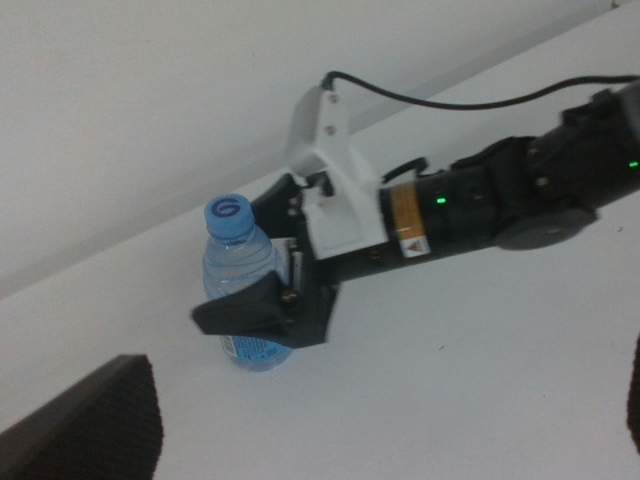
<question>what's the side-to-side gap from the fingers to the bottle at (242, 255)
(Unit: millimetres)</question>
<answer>Probably 90 millimetres to the left.</answer>
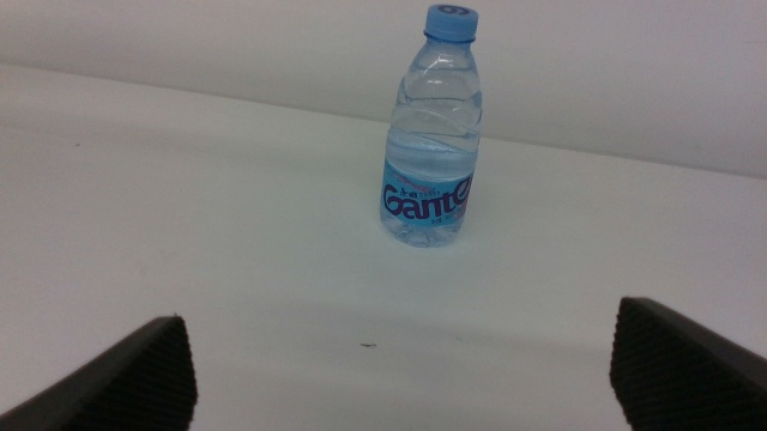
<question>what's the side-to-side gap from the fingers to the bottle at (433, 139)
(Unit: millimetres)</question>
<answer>Probably 25 millimetres to the right.</answer>
